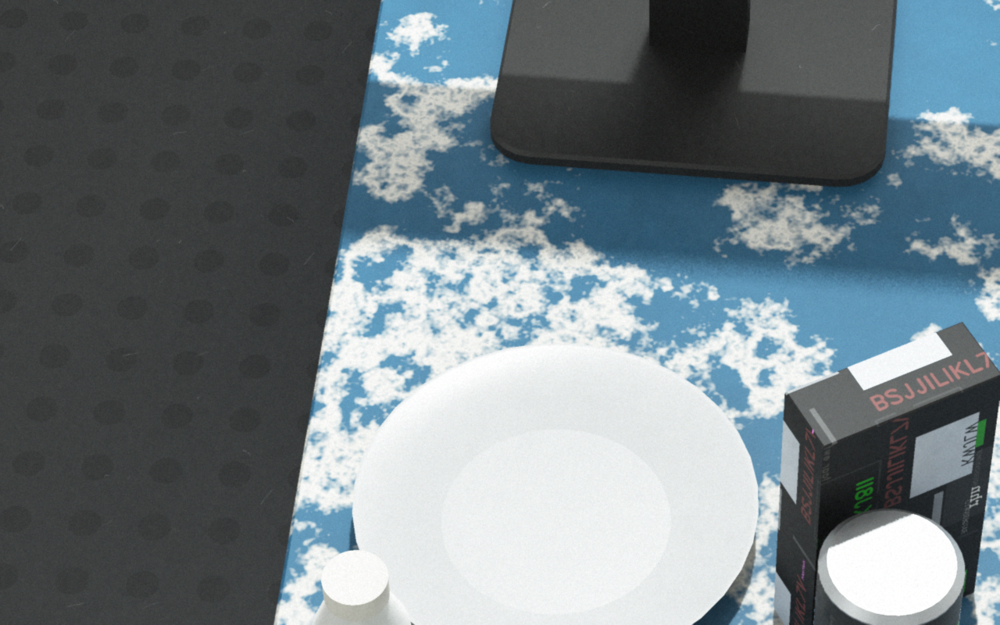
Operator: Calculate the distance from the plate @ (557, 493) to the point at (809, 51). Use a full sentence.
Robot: The direct distance between the plate @ (557, 493) and the point at (809, 51) works out to 0.34 m.
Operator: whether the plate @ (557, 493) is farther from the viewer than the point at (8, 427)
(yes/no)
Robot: No
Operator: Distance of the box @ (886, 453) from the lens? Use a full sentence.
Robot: In camera coordinates, the box @ (886, 453) has a depth of 1.44 m.
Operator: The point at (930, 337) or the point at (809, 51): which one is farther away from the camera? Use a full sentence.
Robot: In this photo, of the point at (930, 337) and the point at (809, 51), the more distant one is the point at (809, 51).
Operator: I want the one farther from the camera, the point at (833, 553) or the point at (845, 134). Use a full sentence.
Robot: Between the point at (833, 553) and the point at (845, 134), the greater distance from the camera belongs to the point at (845, 134).
